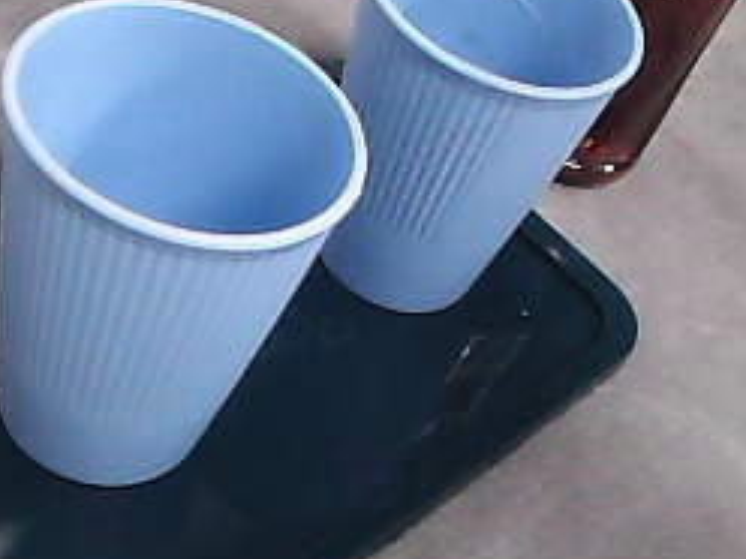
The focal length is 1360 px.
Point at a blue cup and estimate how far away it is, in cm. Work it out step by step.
Location: (181, 169)
Opposite edges: (178, 462), (185, 5)
Apparent span = sqrt((185 - 178)**2 + (462 - 5)**2) = 457 px
Real span ~ 12.1 cm
Depth = focal length * real span / apparent span = 1360 * 12.1 / 457 = 36.0 cm
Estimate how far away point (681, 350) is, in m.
0.489
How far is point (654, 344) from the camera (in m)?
0.487
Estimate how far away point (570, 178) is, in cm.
53.1
